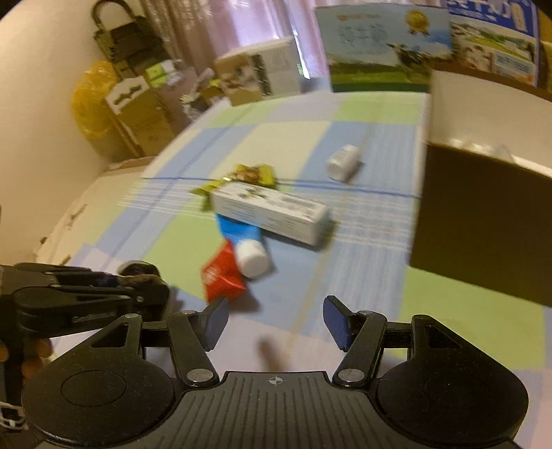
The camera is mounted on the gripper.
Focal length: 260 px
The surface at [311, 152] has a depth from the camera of 14.0 in.
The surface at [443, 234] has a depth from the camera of 6.2 in.
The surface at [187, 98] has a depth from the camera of 40.5 in.
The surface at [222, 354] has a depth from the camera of 7.7 in.
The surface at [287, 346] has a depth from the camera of 7.4 in.
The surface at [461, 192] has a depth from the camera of 4.9 in.
